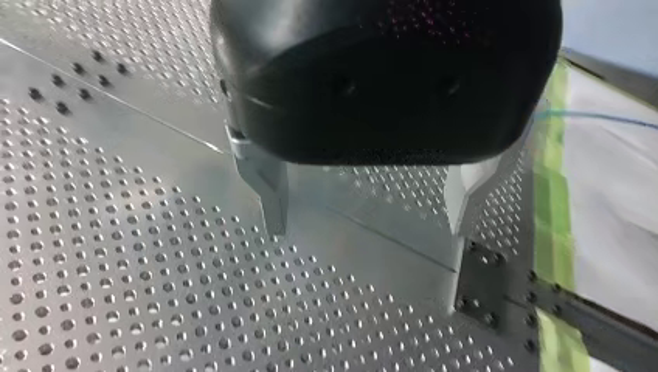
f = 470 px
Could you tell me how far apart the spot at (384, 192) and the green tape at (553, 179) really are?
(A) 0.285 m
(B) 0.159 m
(A)
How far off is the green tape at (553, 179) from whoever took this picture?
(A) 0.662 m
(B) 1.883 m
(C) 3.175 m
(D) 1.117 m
(A)
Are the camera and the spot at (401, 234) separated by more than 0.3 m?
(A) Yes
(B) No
(A)
